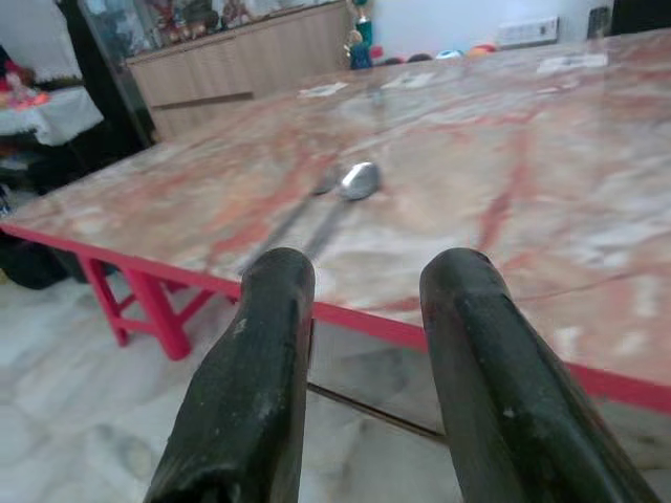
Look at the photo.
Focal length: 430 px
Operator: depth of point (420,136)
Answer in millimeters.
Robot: 537mm.
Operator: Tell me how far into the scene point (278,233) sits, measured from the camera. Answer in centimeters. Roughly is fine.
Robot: 38cm.
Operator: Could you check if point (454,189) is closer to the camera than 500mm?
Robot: Yes.
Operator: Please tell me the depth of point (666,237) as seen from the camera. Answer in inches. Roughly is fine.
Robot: 11in.
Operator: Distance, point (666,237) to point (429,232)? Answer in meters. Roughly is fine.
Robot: 0.16m.
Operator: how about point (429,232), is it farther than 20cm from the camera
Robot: Yes.
